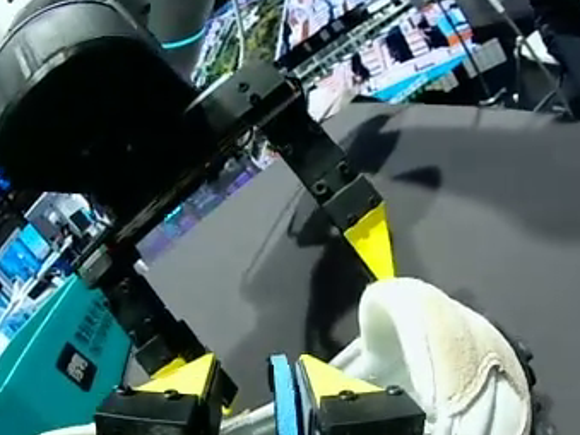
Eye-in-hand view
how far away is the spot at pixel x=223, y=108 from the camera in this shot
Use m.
0.138 metres
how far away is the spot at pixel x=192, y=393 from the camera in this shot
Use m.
0.084 metres
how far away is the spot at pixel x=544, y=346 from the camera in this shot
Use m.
0.151 metres
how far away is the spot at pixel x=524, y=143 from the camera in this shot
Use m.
0.295 metres
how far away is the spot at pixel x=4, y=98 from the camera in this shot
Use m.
0.076 metres
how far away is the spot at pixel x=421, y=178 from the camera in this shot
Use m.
0.375 metres
